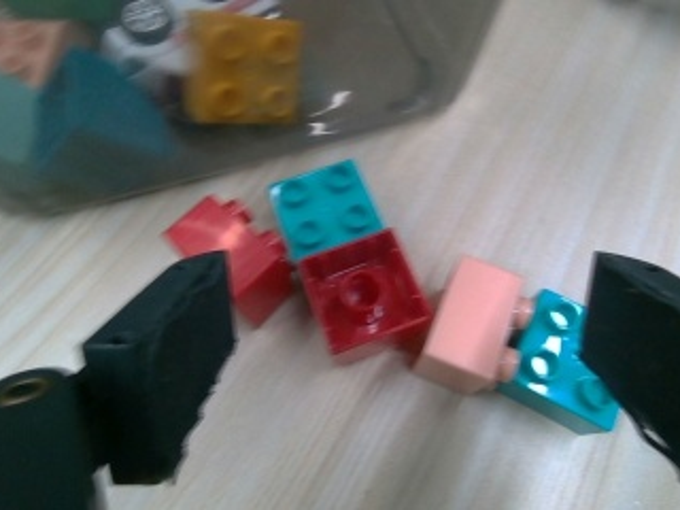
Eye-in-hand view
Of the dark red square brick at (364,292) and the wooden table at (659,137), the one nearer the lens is the dark red square brick.
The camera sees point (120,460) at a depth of 0.066 m.
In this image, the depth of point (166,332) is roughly 0.068 m.
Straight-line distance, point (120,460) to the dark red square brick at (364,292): 0.088 m.
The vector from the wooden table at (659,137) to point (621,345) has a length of 0.147 m.
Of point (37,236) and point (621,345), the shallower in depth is point (621,345).
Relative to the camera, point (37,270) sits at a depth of 0.172 m.
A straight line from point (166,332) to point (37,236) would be 0.141 m long.
